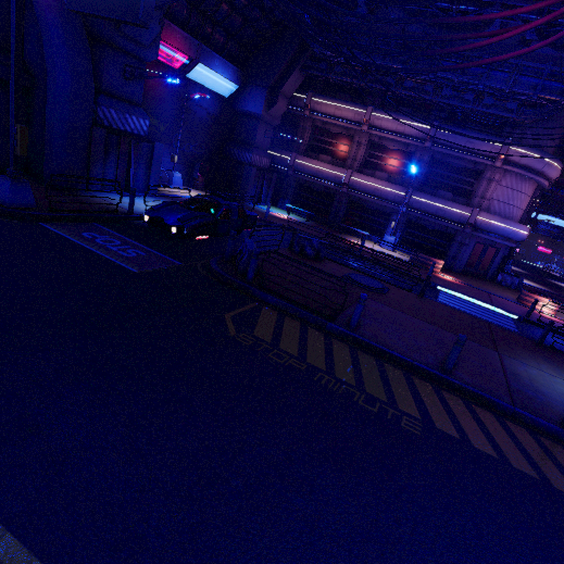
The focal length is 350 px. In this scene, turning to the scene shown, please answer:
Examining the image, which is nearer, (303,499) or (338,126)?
(303,499)

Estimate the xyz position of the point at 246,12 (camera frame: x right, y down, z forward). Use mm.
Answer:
(-2070, -16291, 22147)

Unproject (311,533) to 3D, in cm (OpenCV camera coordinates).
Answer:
(36, 300, 399)

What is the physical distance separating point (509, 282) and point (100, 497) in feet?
98.5

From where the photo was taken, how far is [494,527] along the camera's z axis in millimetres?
4686

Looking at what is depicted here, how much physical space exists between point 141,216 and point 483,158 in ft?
72.8

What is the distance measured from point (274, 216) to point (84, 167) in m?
12.6

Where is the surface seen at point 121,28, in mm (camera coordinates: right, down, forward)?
(-6751, -10707, 15831)

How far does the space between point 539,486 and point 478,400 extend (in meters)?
2.48

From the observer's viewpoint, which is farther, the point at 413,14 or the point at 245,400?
the point at 413,14

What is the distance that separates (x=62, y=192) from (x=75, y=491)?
14.3 meters

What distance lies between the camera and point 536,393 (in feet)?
29.3

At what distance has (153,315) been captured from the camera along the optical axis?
26.0ft

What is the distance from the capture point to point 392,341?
381 inches

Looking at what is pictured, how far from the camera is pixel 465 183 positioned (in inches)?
984

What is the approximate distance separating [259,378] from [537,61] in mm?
23423

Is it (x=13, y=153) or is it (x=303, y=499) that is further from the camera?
(x=13, y=153)

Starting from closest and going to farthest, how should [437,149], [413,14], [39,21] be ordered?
[39,21] < [413,14] < [437,149]

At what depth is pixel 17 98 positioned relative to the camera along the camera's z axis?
11.0 meters

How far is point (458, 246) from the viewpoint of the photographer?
25.5 metres

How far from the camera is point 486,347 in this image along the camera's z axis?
450 inches

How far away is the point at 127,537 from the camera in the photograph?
11.6 ft

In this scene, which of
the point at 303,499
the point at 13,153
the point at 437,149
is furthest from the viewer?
the point at 437,149
